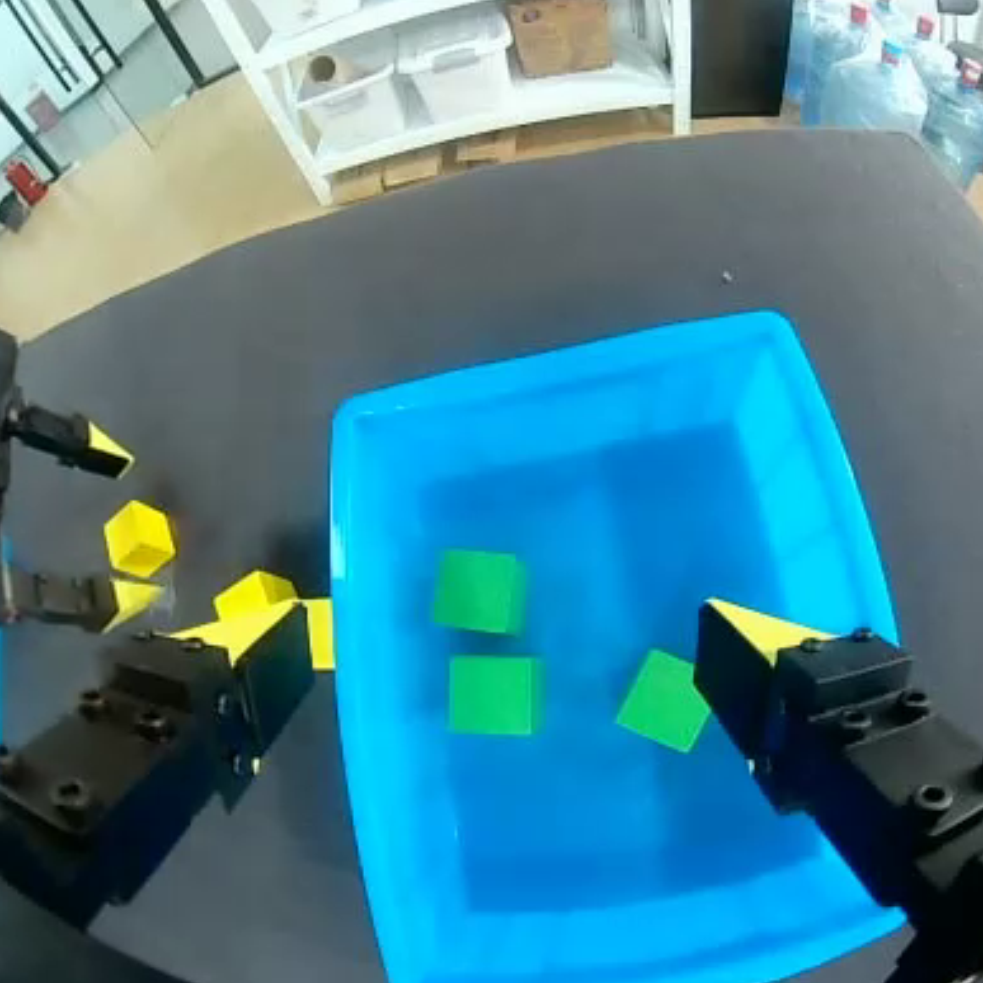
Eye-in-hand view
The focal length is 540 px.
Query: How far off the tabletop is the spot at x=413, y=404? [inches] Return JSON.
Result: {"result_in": 2.8}
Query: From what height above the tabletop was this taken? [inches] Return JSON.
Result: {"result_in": 8.9}
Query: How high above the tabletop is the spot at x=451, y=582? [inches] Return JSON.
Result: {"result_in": 1.3}
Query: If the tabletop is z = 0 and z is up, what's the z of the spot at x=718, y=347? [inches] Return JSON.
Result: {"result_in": 2.5}
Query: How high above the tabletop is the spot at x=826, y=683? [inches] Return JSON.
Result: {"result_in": 5.7}
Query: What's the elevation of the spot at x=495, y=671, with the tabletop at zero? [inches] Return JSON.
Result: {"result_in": 1.4}
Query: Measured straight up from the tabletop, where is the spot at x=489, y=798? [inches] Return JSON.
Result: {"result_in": 0.0}
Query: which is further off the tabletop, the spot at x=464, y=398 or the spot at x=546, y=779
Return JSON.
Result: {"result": "spot at x=464, y=398"}
